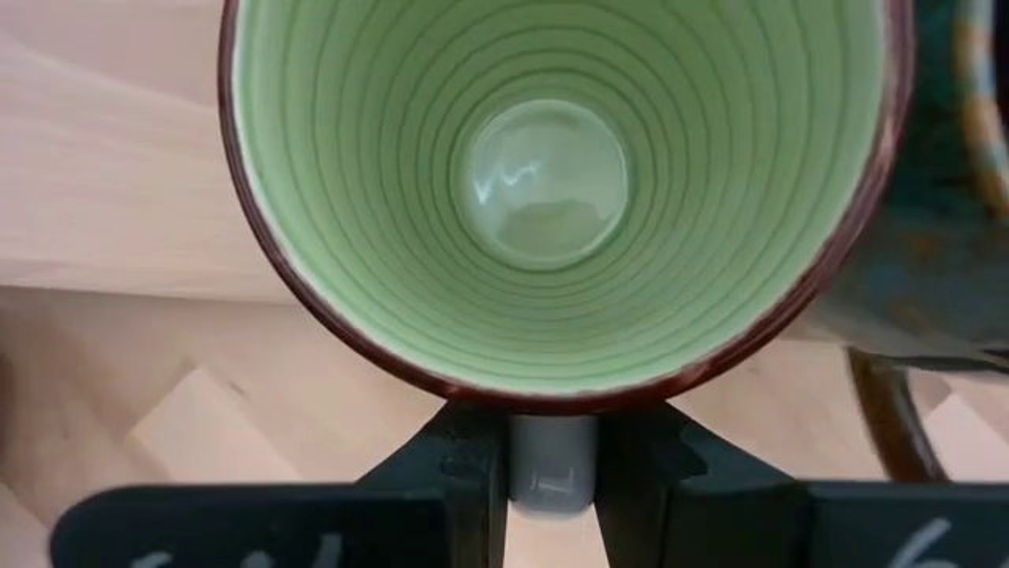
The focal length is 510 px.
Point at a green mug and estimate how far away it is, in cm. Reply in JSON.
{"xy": [551, 174], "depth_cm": 13.2}
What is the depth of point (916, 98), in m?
0.076
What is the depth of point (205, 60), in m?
0.187
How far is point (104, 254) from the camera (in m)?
0.182
